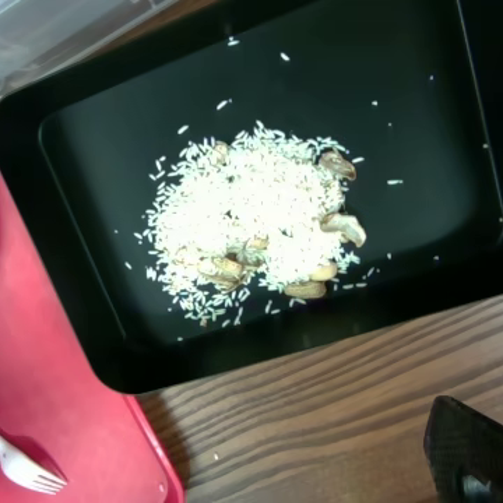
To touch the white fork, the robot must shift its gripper 5.6 in left, 8.6 in down and 6.6 in forward.
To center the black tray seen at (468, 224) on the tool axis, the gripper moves 6.0 in right and 1.0 in down.
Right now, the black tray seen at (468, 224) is 9.2 in from the gripper tips.
